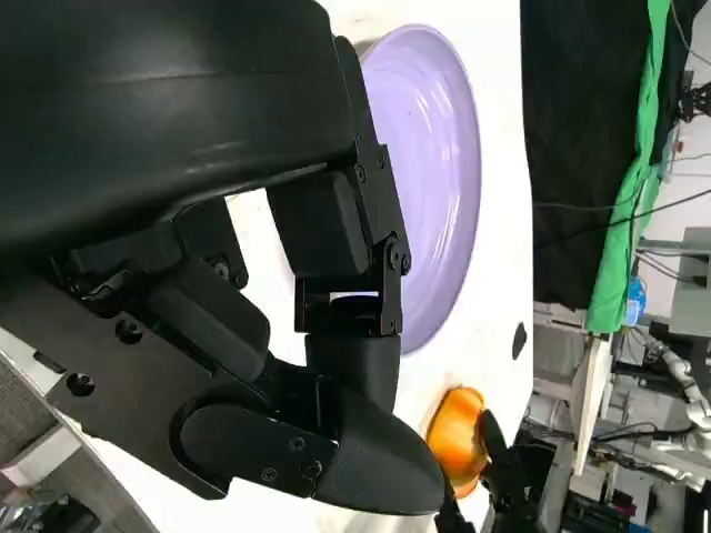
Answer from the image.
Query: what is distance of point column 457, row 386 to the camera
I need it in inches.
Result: 18.9
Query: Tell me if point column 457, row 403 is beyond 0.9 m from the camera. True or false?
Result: false
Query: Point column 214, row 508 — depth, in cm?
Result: 21.3
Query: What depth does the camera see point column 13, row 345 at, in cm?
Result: 13.6
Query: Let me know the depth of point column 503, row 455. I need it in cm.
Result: 41.2
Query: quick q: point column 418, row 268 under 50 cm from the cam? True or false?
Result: true
